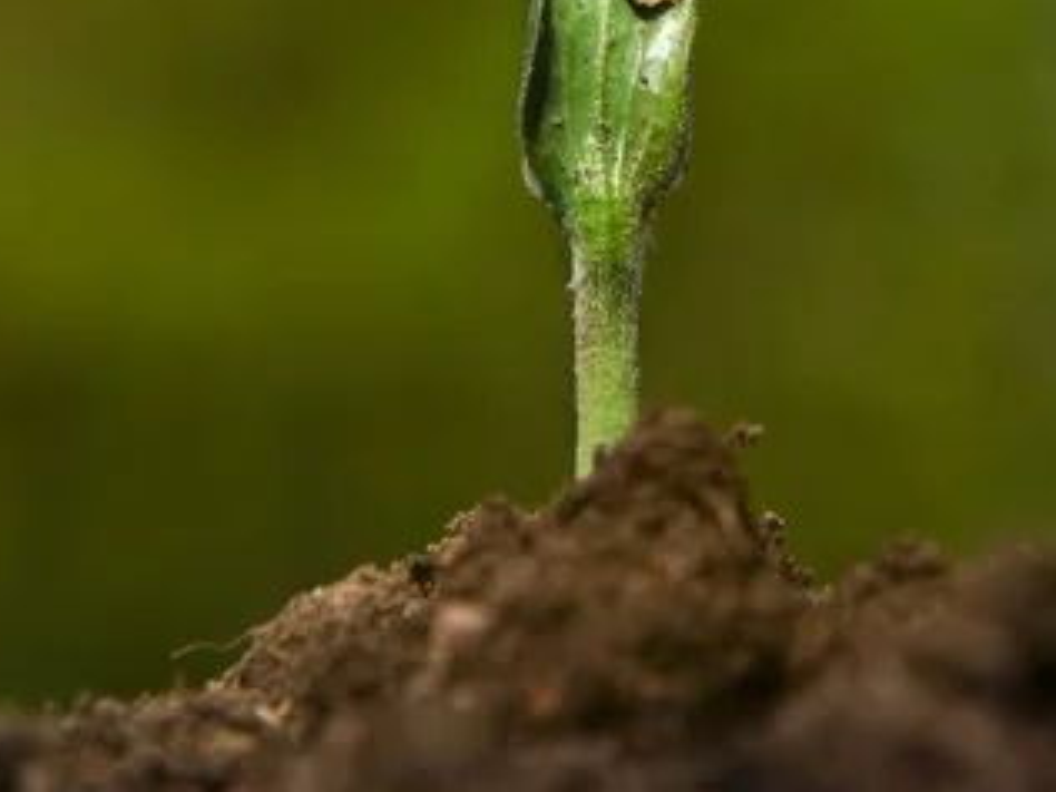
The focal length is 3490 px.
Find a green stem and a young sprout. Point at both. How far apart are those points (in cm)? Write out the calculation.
Green stem: pixel (606, 332), depth ≈ 26.1 cm
Young sprout: pixel (609, 75), depth ≈ 26.0 cm
Offset in the image plane ≈ 1.9 cm
Depth offset = 26.1 - 26.0 = 0.1 cm
Distance = sqrt(offset in the image plane^2 + depth offset^2) = sqrt(1.9^2 + 0.1^2) = 1.9 cm
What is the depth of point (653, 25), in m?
0.261
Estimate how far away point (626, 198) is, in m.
0.261
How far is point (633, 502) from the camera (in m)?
0.223
